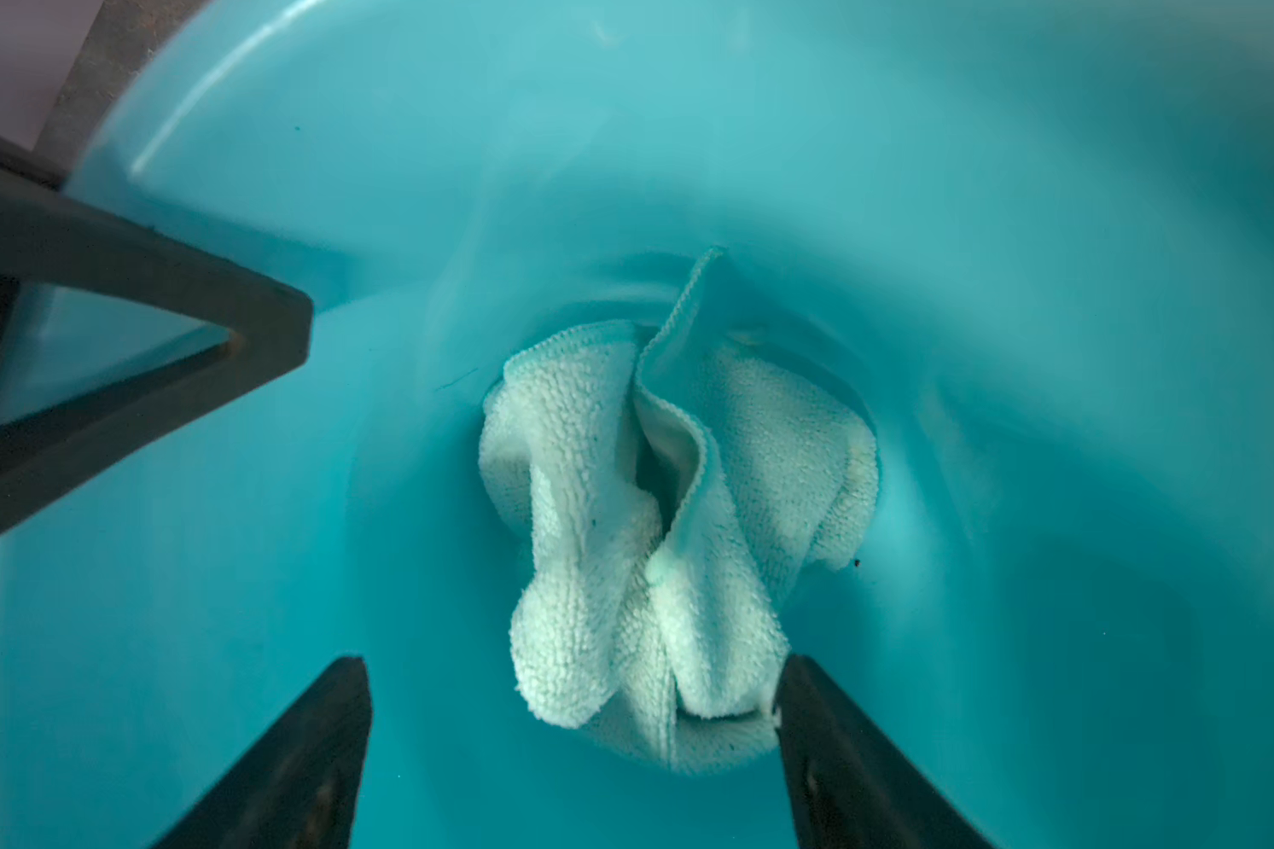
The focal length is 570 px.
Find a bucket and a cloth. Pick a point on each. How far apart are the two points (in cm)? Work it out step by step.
Bucket: pixel (873, 145), depth ≈ 8.6 cm
Cloth: pixel (759, 501), depth ≈ 18.3 cm
Gap across the image ≈ 7.2 cm
Depth gap = 18.3 − 8.6 = 9.7 cm
Total distance = √(gap across the image² + depth gap²) = √(7.2² + 9.7²) = 12.1 cm
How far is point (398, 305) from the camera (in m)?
0.142
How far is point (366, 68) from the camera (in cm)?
9.2
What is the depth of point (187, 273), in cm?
8.7
